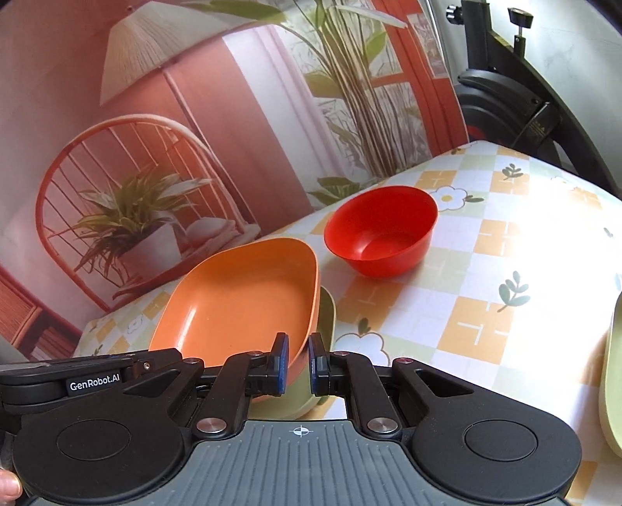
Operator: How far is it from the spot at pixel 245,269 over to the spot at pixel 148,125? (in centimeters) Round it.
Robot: 36 cm.
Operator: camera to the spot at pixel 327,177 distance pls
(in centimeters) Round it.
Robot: 55 cm.
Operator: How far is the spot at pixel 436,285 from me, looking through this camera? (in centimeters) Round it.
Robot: 25 cm.
